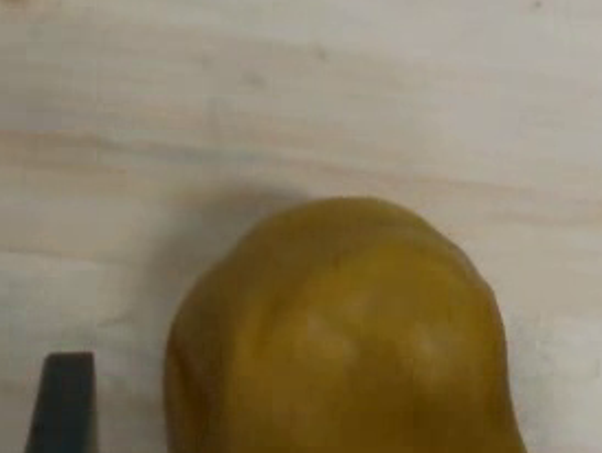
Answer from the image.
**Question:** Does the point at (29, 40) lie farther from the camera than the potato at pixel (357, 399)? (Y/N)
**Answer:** Y

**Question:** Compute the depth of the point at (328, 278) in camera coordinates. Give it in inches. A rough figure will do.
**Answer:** Approx. 8 inches

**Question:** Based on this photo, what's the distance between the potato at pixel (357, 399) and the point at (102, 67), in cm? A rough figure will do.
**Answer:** Approx. 8 centimeters

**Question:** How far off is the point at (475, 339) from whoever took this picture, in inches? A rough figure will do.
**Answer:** Approx. 8 inches

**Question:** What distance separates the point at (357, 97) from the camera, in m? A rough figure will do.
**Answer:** Approx. 0.25 meters

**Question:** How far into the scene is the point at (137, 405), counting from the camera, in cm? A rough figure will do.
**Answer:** Approx. 23 centimeters

